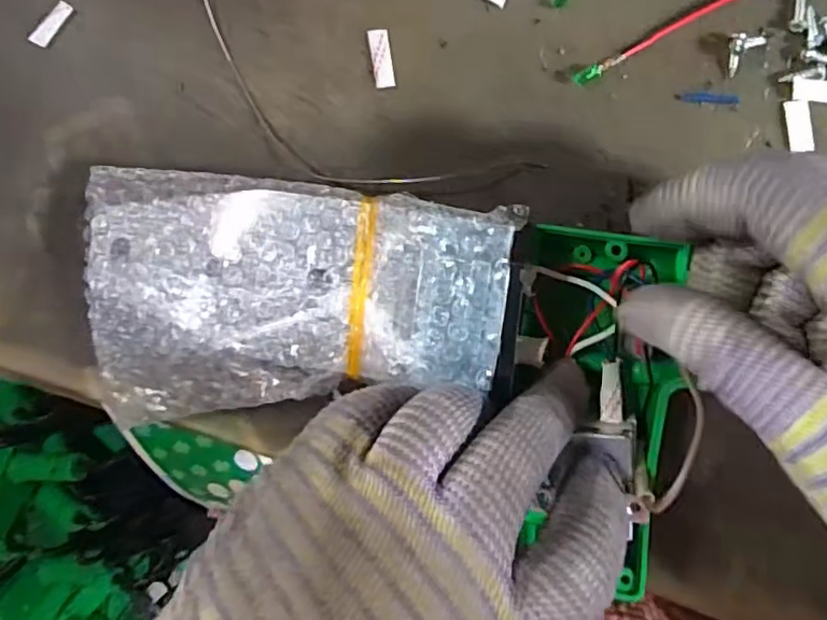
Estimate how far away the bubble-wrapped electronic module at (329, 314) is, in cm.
21.5
